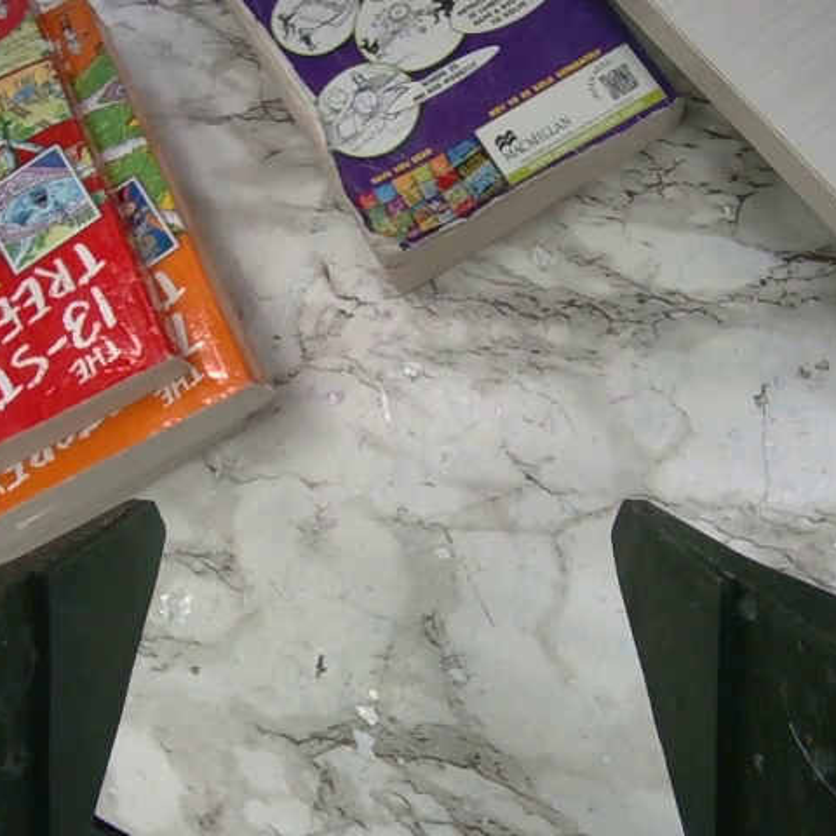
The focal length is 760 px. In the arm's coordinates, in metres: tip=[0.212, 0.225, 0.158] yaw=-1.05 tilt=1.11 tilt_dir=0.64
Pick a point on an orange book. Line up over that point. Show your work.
Orange book: pixel (89, 471)
Spot straight below the gripper: (485, 550)
Gap right in the image ≈ -0.136 m
Gap up in the image ≈ 0.028 m
Image right, in the arm's axes = (cos(yaw), sin(yaw)) = (cos(-1.05), sin(-1.05)) = (0.498, -0.867)
Image up, in the arm's axes = (-sin(yaw), cos(yaw)) = (0.867, 0.498)
Move = gap right × image right + gap up × image up = -0.136 × (0.498, -0.867) + 0.028 × (0.867, 0.498) = (-0.043, 0.132) m
Target = tip + move = (0.212, 0.225) + (-0.043, 0.132) = (0.169, 0.357) m
Length of the move = √((-0.043)² + 0.132²) = 0.139 m
Lined up before moving (within 0.02 m)? 0.139 ≥ 0.02, so no
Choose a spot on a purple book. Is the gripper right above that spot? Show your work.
Purple book: pixel (464, 87)
Spot straight below the gripper: (485, 550)
Gap right in the image ≈ 0.002 m
Gap up in the image ≈ 0.178 m
Image right, in the arm's axes = (cos(yaw), sin(yaw)) = (cos(-1.05), sin(-1.05)) = (0.498, -0.867)
Image up, in the arm's axes = (-sin(yaw), cos(yaw)) = (0.867, 0.498)
Move = gap right × image right + gap up × image up = 0.002 × (0.498, -0.867) + 0.178 × (0.867, 0.498) = (0.155, 0.087) m
Target = tip + move = (0.212, 0.225) + (0.155, 0.087) = (0.367, 0.312) m
Length of the move = √(0.155² + 0.087²) = 0.178 m
Lined up (within 0.02 m)? 0.178 ≥ 0.02, so no
